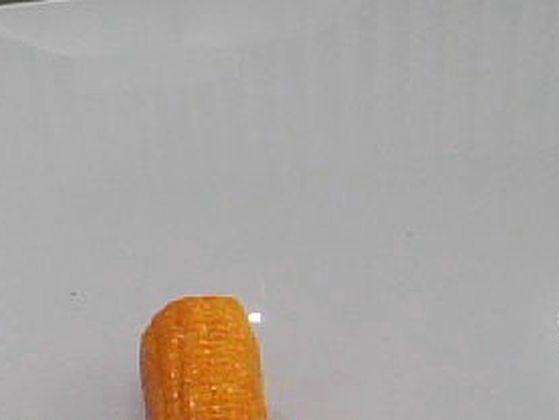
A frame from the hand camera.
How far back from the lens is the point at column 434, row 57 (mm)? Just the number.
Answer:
681
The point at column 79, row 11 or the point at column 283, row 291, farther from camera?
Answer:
point at column 79, row 11
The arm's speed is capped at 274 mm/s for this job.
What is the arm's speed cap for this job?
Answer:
274 mm/s
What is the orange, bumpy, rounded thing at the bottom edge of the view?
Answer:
It looks like an ear of corn, cut off by the edge of the photo.
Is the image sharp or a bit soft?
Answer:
The image is a bit soft and lacks fine detail.
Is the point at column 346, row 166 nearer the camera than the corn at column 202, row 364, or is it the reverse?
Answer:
corn at column 202, row 364
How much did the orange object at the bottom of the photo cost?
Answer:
The photo can't show what it cost.
